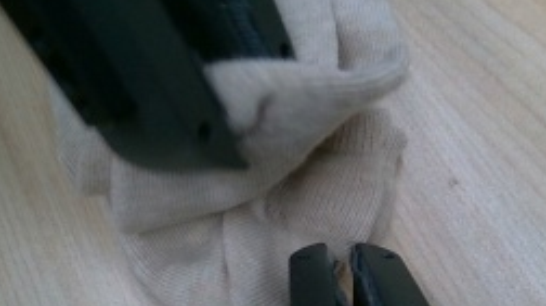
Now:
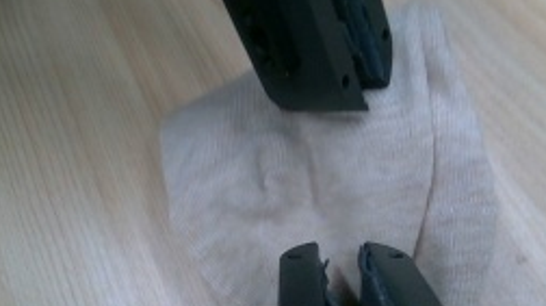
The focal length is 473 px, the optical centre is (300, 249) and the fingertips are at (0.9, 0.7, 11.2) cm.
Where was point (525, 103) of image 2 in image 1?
[458, 17]
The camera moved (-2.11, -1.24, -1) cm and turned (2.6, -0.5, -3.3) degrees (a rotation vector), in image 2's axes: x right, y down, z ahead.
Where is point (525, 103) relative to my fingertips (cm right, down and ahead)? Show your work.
In image 1: (458, 17)
Lens distortion: small
With the camera's turn undone = (458, 17) rotated by (-2.6, 0.5, 3.3) degrees = (472, 52)
Shift in x = 472 - 525 = -53 px
Pixels from centre = 472 - 300 = 172 px
Depth = (focal length * move right - pixels from centre * move ahead) / shift = (473 * (-2.11) - 172 * (-1)) / (-53) = (-998.03 - (-172)) / (-53) = -826.03 / (-53) = 15.6 cm
Right of the camera = (x - centre x) * depth / focal length = (525 - 300) * 15.6 / 473 = 7.4 cm
Down from the camera = (y - centre y) * depth / focal length = (103 - 249) * 15.6 / 473 = -4.8 cm
Offset = (right, down, depth) - fingertips = (7.4, -4.8, 15.6) - (0.9, 0.7, 11.2) = (6.5, -5.5, 4.4) cm
Between the fingers? no
